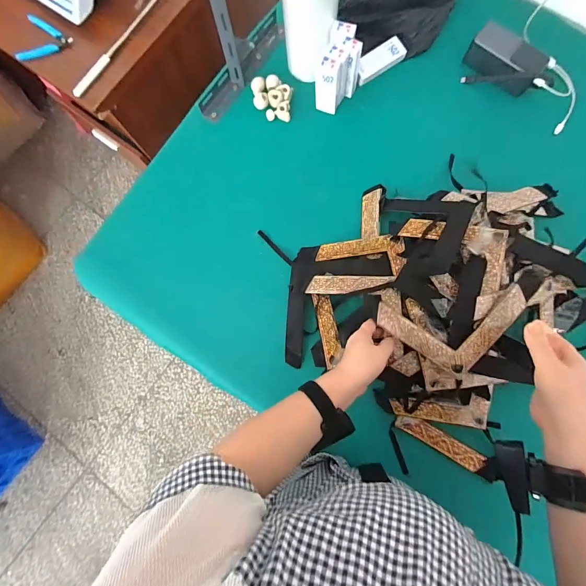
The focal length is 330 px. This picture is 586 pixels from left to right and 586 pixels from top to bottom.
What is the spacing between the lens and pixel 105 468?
123.0cm

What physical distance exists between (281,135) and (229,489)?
57.9 centimetres

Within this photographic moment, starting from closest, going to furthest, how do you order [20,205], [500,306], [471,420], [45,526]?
[500,306] < [471,420] < [45,526] < [20,205]

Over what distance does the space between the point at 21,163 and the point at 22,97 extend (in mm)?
256

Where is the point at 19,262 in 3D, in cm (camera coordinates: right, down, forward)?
(-114.2, -12.5, 138.3)

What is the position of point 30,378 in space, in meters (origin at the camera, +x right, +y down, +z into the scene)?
(-1.052, 0.344, 1.325)

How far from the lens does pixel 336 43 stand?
549 millimetres

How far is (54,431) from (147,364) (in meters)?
0.421

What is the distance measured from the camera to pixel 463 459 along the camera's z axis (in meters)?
0.512

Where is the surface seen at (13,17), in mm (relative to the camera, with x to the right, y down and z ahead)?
(-632, -624, 750)

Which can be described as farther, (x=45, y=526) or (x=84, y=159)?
(x=84, y=159)

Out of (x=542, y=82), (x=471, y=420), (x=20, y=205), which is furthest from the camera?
(x=20, y=205)

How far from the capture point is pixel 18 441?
1.183 metres

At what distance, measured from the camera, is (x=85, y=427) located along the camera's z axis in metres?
1.255

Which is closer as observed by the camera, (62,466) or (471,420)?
(471,420)

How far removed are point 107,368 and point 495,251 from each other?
1343 millimetres

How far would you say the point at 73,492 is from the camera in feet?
4.001

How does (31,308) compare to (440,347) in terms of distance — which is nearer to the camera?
(440,347)

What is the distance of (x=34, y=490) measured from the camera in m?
1.217

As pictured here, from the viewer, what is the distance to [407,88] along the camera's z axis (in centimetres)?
62.8

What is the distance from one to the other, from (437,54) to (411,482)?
754mm

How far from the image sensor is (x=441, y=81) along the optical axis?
62.8 cm

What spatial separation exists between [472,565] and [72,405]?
1.432 meters
